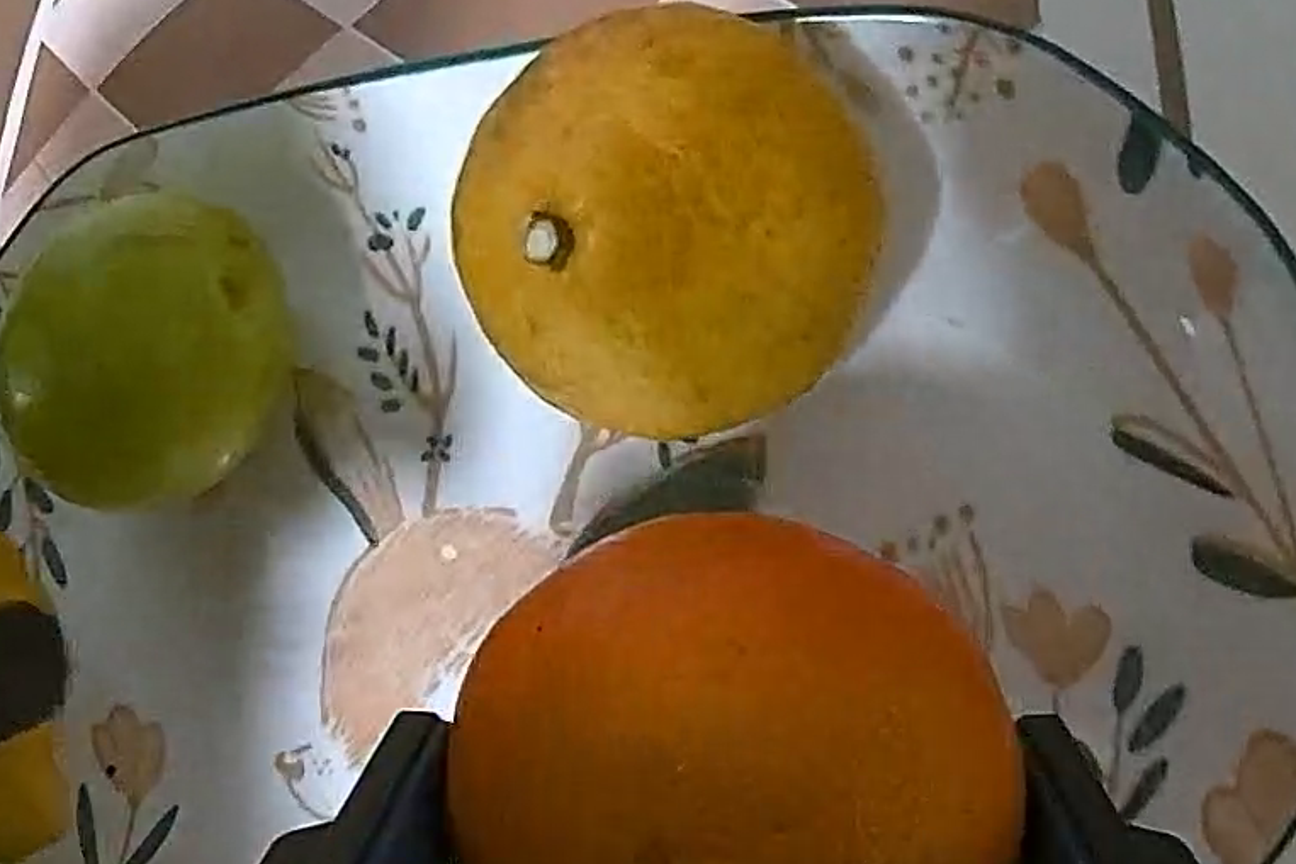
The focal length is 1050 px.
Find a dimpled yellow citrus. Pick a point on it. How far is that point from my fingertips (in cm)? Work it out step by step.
Where the fingertips would meet: at (734, 752), depth ≈ 12.9 cm
Dimpled yellow citrus: at (670, 201), depth ≈ 11.3 cm
Forward = object depth − fingertip depth = 11.3 − 12.9 = -1.6 cm
Right of the fingertips ≈ -0.7 cm
Down from the fingertips ≈ -6.5 cm
Distance = √(forward² + right² + down²) = √((-1.6)² + (-0.7)² + (-6.5)²) = 6.7 cm
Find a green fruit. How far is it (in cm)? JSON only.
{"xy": [141, 347], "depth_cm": 14.5}
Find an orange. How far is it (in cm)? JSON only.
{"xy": [736, 776], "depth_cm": 8.6}
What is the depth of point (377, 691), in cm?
17.4
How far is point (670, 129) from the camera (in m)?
0.113
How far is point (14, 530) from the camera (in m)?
0.196
